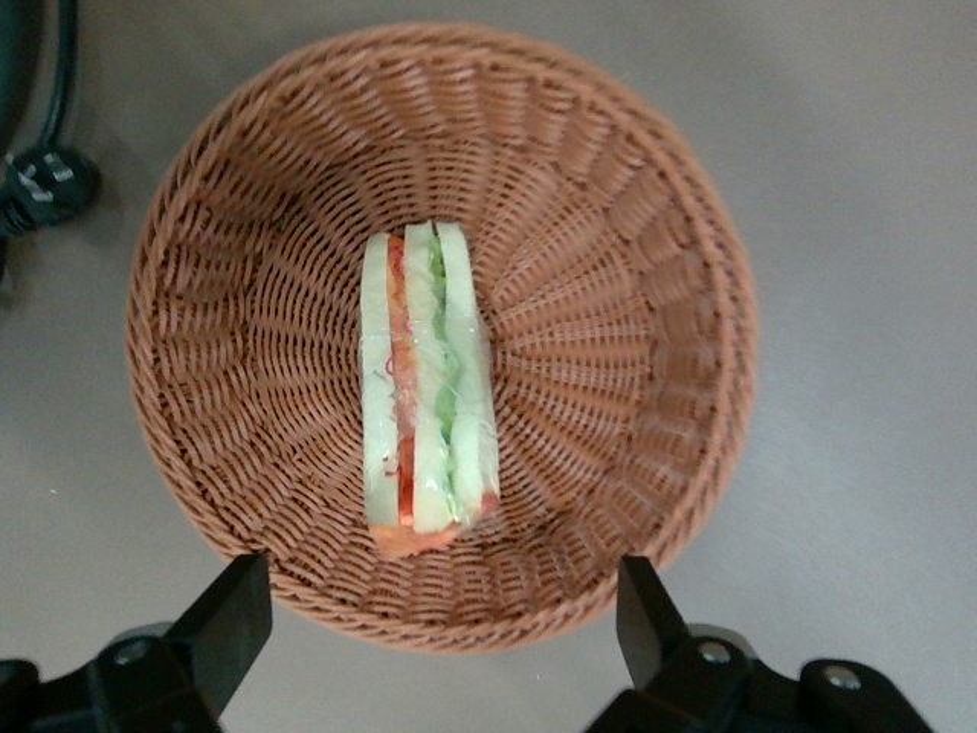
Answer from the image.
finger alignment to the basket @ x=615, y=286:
right: 3 inches, then up: 3 inches
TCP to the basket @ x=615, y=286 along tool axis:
6 inches
